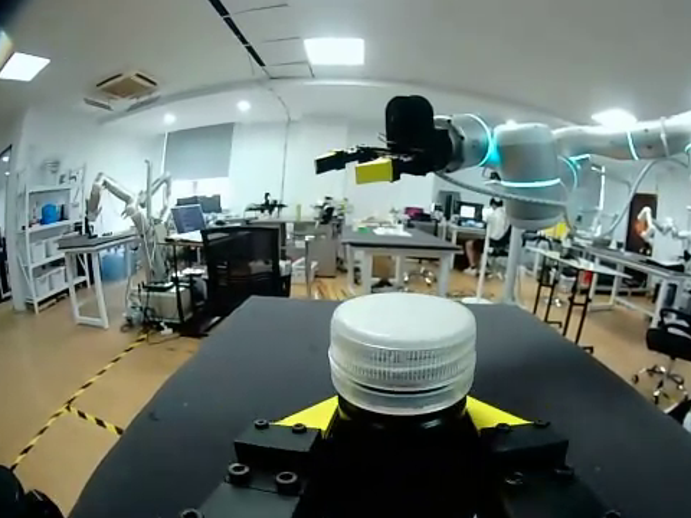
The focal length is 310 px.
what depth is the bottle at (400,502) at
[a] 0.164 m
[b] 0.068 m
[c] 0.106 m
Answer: [b]
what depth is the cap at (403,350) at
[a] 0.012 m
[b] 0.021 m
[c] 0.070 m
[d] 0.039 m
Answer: [c]
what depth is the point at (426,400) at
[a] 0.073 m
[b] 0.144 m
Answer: [a]
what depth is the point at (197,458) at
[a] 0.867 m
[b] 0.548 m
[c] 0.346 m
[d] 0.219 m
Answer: [d]
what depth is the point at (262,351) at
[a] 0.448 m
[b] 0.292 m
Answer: [a]
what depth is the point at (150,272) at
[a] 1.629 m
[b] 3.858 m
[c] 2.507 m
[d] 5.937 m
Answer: [c]
